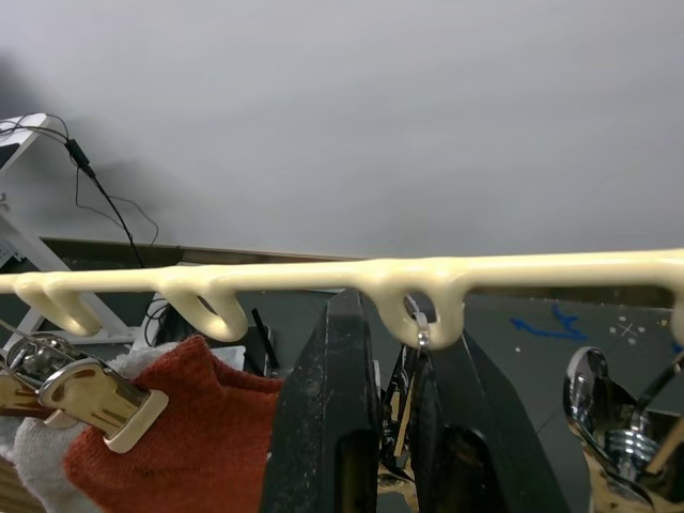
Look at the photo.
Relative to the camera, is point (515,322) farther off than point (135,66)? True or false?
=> True.
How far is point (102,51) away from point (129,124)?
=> About 15.6 centimeters.
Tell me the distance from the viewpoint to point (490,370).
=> About 7.0 centimeters.
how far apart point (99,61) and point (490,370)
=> About 100.7 centimeters.
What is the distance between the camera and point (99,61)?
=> About 83.4 centimeters.
